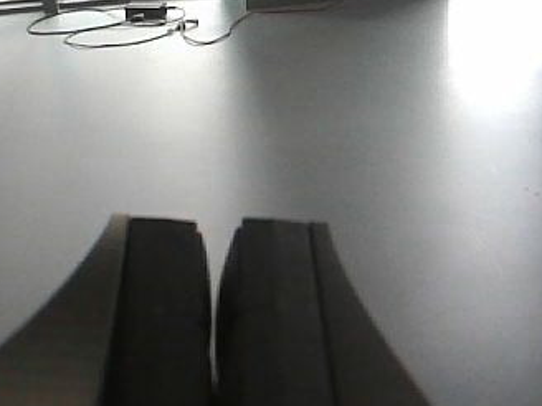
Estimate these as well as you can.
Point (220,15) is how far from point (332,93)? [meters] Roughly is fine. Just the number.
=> 0.9
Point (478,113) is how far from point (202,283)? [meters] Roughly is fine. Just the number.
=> 2.3
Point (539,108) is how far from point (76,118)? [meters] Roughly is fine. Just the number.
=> 1.3
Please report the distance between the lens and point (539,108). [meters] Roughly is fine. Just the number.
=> 2.3
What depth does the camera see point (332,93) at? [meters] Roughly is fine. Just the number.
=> 2.5
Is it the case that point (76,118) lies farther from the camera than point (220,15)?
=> No.
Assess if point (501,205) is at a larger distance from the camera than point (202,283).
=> Yes.
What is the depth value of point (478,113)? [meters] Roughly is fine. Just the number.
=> 2.3
